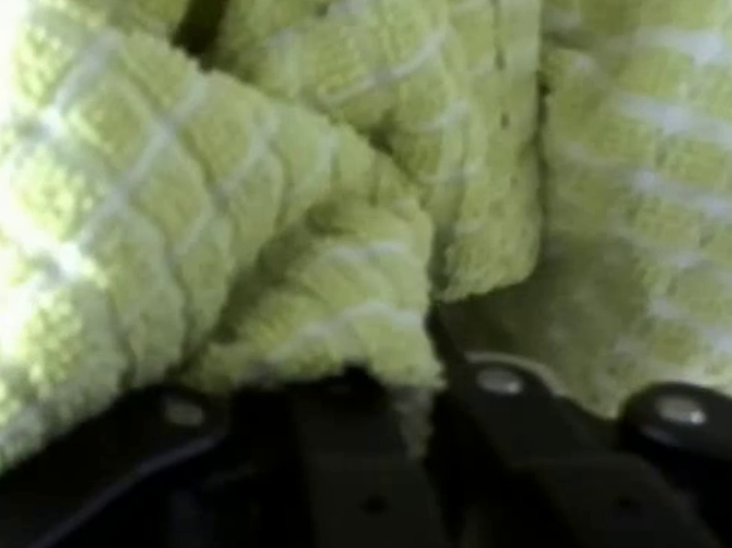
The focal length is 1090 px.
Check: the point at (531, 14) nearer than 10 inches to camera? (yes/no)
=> Yes.
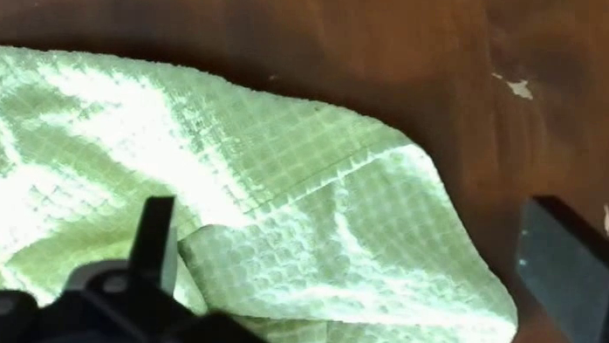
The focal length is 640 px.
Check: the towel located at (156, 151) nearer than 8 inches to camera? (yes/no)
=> No.
